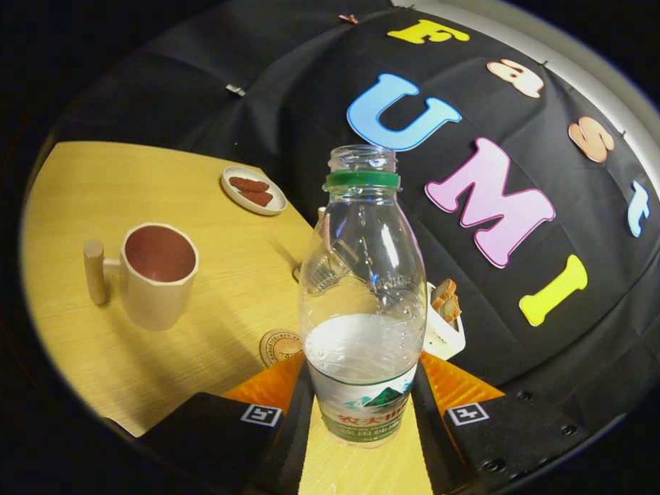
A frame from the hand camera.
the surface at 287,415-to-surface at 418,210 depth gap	0.539 m
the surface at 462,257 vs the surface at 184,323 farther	the surface at 462,257
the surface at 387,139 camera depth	0.620 m
